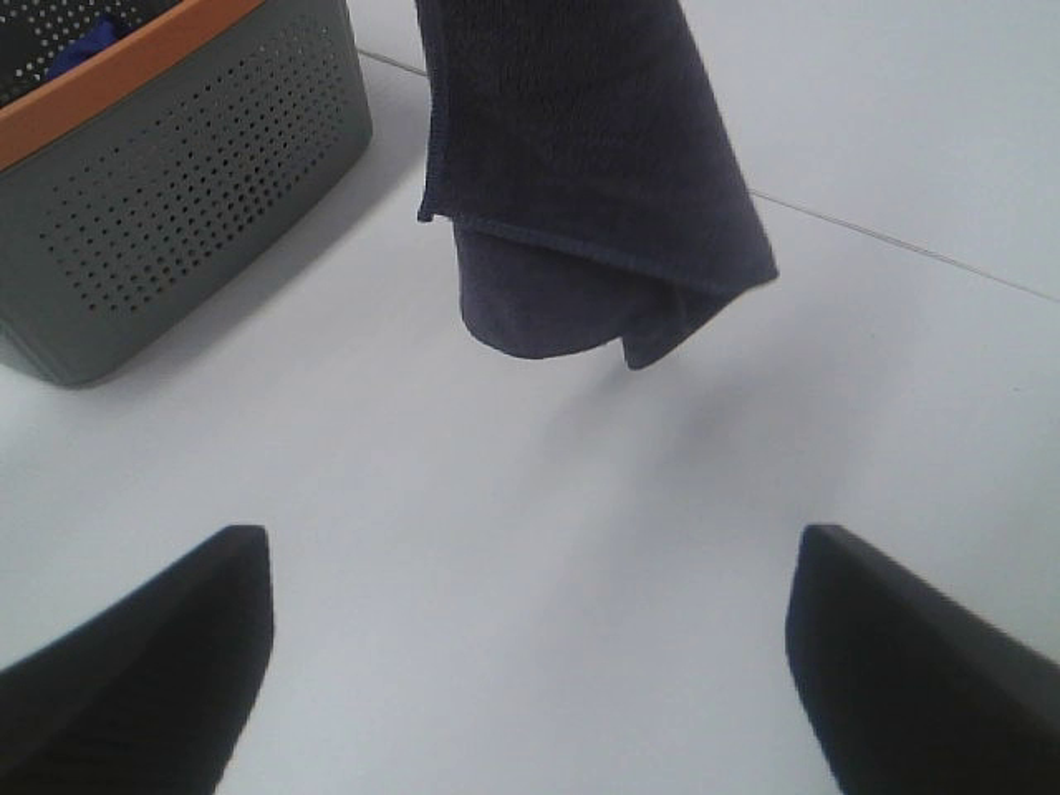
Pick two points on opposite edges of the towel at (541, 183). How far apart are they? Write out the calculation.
True size ≈ 12.8 cm
Edges: (426, 185), (744, 182)
Size in pixels = √((744 - 426)² + (185 - 182)²) = 318 px
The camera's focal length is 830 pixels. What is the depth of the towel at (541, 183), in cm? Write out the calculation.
Distance from the camera = focal length × true size / size in pixels = 830 × 12.8 / 318 = 33.4 cm
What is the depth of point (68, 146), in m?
0.464
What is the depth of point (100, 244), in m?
0.516
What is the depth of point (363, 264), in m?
0.633
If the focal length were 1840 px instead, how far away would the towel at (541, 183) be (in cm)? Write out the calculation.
Distance from the camera = focal length × true size / size in pixels = 1840 × 12.8 / 318 = 74.1 cm
